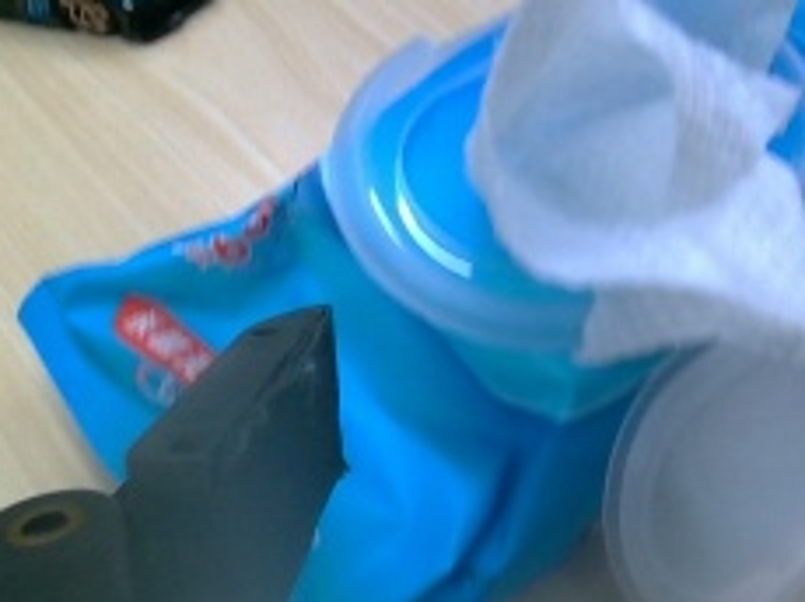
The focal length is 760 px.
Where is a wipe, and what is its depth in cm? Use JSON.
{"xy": [642, 197], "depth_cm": 11.8}
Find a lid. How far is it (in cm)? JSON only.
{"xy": [736, 519], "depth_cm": 14.6}
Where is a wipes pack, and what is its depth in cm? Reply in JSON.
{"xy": [481, 421], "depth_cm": 14.3}
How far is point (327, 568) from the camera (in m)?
0.138
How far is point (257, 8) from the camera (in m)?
0.279
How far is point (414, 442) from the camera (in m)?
0.146
